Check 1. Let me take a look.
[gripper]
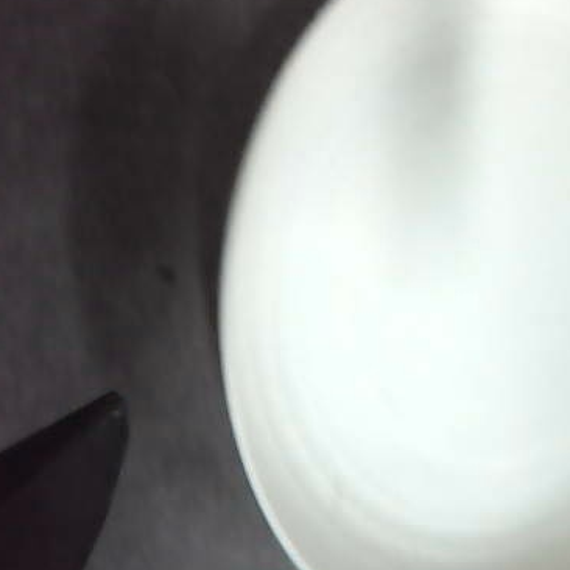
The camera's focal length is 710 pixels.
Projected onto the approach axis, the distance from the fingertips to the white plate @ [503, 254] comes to ten centimetres.
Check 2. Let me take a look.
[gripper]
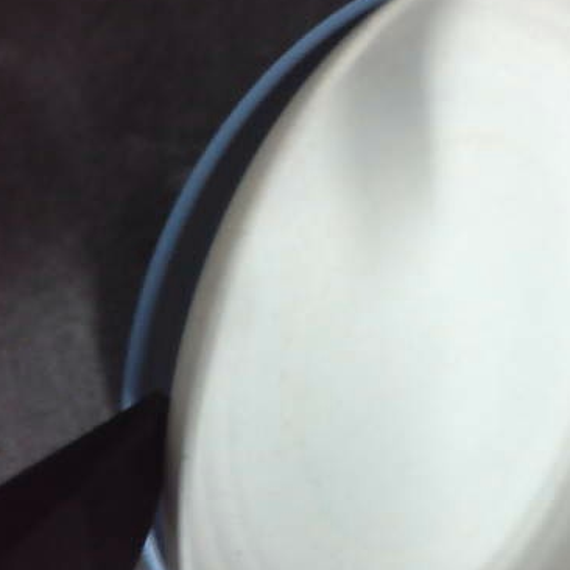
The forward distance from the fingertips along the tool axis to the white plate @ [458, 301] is seven centimetres.
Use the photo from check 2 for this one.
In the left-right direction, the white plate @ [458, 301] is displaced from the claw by two centimetres to the right.
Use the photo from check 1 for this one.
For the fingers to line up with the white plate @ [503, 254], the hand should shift three centimetres to the right.
